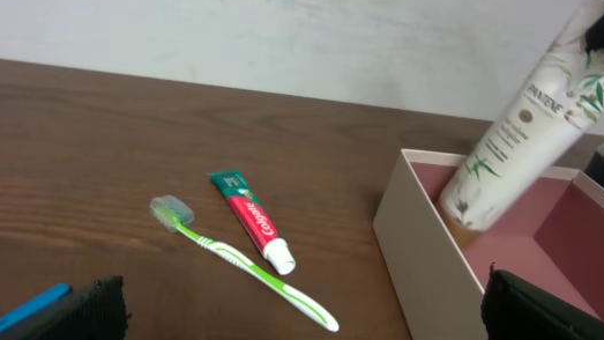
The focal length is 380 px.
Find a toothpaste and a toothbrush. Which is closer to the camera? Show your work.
Toothpaste: pixel (229, 180), depth: about 37.6 cm
Toothbrush: pixel (172, 212), depth: about 32.5 cm
Comparison: 32.5 < 37.6
Closer: toothbrush
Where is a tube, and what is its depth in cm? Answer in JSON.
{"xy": [578, 83], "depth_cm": 23.5}
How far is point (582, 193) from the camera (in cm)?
34.8
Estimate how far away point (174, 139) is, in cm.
44.5
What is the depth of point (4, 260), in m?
0.27
